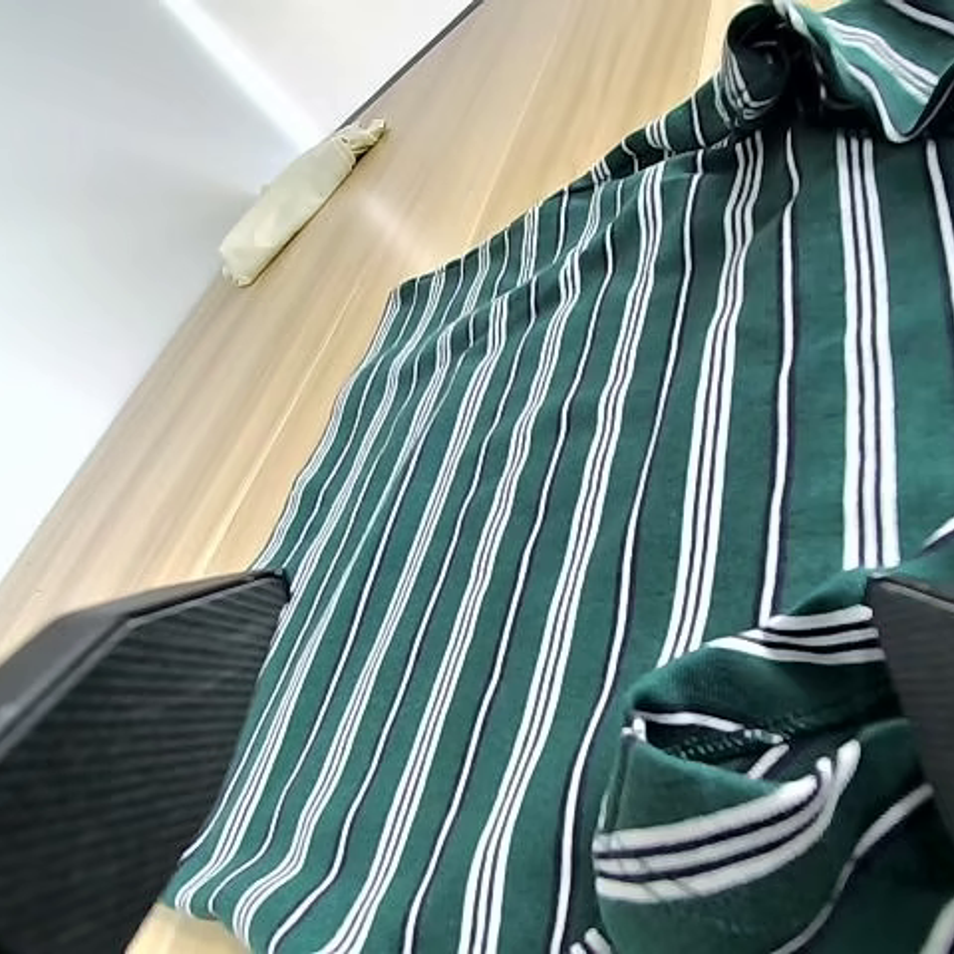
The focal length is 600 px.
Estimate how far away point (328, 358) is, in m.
0.379
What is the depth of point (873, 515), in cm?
12.5
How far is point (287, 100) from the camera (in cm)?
81.5
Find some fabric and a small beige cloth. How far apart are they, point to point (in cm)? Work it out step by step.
Fabric: at (859, 309), depth ≈ 15.3 cm
Small beige cloth: at (307, 183), depth ≈ 61.3 cm
Difference in the image plane ≈ 44.1 cm
Depth difference = 61.3 - 15.3 = 46.0 cm
Total distance = √(difference in the image plane² + depth difference²) = √(44.1² + 46.0²) = 63.7 cm
